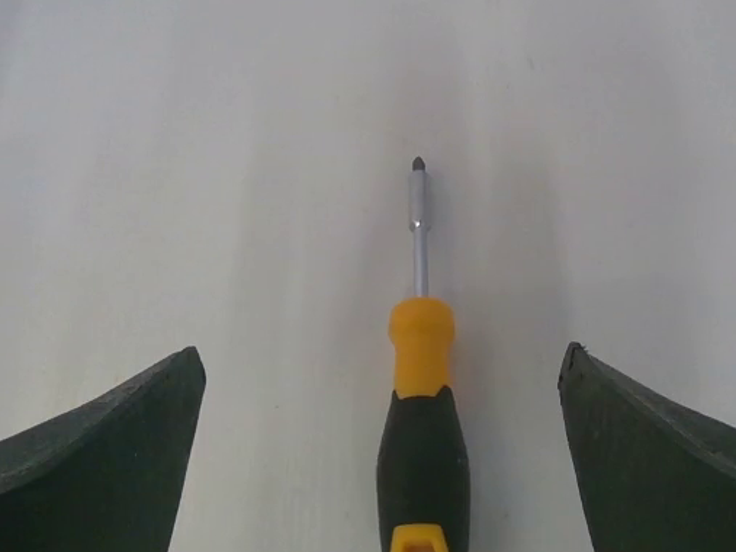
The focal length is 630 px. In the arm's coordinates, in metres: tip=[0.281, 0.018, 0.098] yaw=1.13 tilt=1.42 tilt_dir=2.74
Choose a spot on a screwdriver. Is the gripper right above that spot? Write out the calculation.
Screwdriver: pixel (423, 458)
Where the gripper would land: (425, 439)
Error right in the picture ≈ 0.000 m
Error up in the picture ≈ -0.007 m
Picture right, in the arm's axes = (cos(yaw), sin(yaw)) = (cos(1.13), sin(1.13)) = (0.427, 0.904)
Picture up, in the arm's axes = (-sin(yaw), cos(yaw)) = (-0.904, 0.427)
Move = error right × picture right + error up × picture up = 0.000 × (0.427, 0.904) + (-0.007) × (-0.904, 0.427) = (0.006, -0.003) m
New position = tip + move = (0.281, 0.018) + (0.006, -0.003) = (0.287, 0.015) m
Distance to move = √(0.006² + (-0.003)²) = 0.007 m
Lined up (within 0.02 m)? 0.007 < 0.02, so yes
